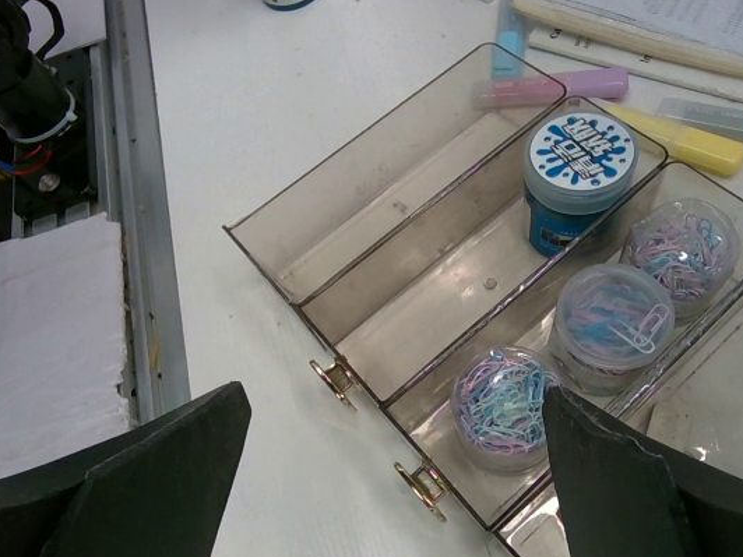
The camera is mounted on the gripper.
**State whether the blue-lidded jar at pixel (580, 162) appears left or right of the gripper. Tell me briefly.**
Right.

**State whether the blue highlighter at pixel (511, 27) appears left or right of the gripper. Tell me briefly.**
Right.

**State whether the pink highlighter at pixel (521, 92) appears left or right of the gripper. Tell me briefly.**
Right.

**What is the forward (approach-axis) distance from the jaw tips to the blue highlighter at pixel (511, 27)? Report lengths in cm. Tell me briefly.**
I'd say 40.5 cm.

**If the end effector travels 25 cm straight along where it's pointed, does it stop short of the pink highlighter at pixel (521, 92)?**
yep

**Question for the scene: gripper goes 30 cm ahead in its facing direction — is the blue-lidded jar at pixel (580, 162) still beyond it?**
nope

